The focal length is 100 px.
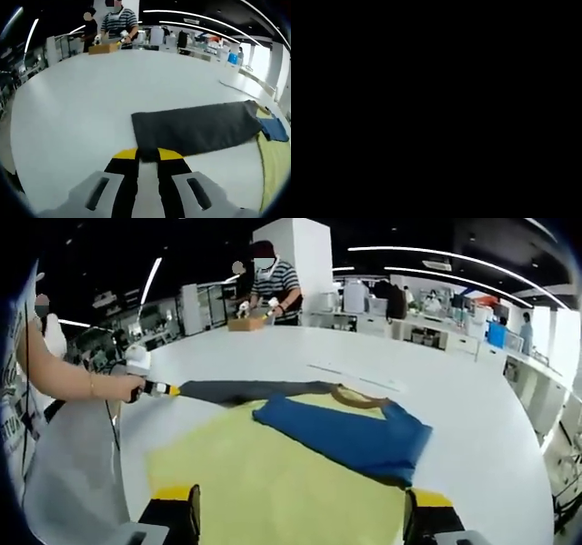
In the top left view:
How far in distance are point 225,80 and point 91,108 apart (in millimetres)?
568

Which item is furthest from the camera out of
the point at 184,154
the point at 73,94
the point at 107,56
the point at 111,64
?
the point at 107,56

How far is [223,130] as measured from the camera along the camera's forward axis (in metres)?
0.14

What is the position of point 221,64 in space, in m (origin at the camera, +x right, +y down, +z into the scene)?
(1.655, -0.964, 1.604)

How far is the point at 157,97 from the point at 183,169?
0.18 meters

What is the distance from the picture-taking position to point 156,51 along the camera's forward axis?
86.2 centimetres

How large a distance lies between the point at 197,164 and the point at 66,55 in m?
5.99

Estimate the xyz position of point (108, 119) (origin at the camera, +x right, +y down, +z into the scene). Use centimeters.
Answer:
(-6.9, 2.0, 18.0)

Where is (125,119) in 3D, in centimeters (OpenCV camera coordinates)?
(-3.5, 1.9, 18.1)

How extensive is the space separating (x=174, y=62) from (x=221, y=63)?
1977 millimetres

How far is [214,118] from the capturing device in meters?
0.16

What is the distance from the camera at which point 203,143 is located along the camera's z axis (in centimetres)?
12.7

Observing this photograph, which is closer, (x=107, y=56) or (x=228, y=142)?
(x=228, y=142)

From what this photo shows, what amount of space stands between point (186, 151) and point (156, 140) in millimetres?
45

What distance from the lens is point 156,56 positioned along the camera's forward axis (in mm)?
628

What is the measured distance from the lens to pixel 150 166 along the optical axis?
116 mm

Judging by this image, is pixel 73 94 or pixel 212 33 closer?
pixel 73 94

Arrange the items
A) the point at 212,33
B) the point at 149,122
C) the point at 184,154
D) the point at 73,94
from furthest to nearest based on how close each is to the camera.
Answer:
1. the point at 212,33
2. the point at 73,94
3. the point at 149,122
4. the point at 184,154

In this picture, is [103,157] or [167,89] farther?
[167,89]

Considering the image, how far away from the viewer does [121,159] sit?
0.09 m

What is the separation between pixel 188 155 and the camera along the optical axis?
0.12 meters

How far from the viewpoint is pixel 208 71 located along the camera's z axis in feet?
1.49

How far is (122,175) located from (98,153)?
0.277 ft
